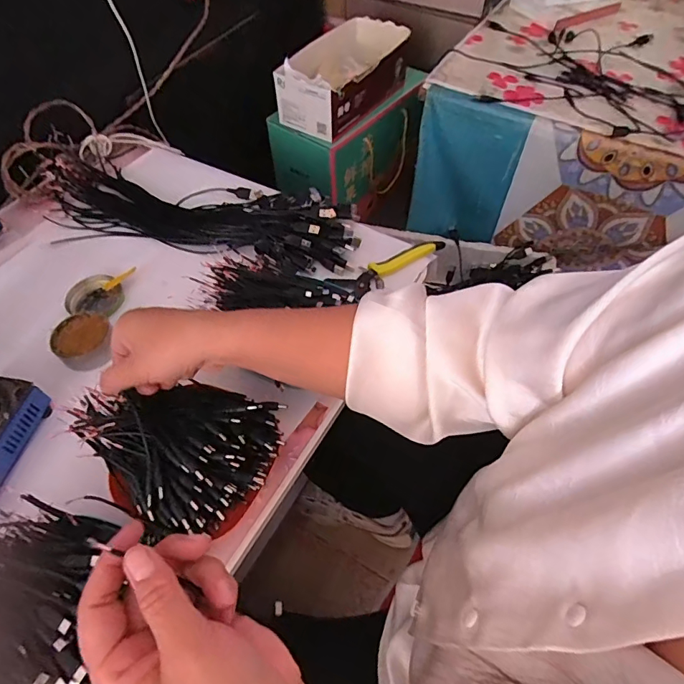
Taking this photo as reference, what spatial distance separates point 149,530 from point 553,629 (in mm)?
299

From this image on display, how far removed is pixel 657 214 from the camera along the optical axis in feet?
2.403

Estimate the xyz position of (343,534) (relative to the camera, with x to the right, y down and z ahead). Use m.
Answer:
(0.002, 0.365, 0.876)

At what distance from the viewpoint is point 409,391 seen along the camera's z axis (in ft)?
1.169

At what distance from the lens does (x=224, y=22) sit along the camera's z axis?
835 mm

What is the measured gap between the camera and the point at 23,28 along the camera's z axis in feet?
2.295

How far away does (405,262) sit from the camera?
590 millimetres

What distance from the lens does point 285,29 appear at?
96.3cm

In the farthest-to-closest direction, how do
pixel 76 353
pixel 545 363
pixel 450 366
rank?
pixel 76 353 → pixel 450 366 → pixel 545 363

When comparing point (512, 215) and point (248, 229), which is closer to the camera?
point (248, 229)

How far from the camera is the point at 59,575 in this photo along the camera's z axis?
340 millimetres

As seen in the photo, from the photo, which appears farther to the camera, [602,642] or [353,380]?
[353,380]

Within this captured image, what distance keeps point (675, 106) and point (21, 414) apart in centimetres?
99.3

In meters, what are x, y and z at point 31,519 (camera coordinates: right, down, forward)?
(-0.259, 0.148, 0.385)

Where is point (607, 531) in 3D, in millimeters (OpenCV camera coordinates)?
(122, 87, 212)

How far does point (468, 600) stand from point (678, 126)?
77.7cm

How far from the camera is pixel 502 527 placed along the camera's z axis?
0.285m

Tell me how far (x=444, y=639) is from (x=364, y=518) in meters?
0.548

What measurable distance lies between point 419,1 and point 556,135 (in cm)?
49.8

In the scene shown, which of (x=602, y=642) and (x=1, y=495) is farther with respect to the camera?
(x=1, y=495)

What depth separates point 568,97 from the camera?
769mm

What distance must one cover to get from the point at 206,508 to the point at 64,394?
0.787ft

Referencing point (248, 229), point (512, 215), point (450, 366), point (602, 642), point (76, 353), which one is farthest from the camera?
point (512, 215)
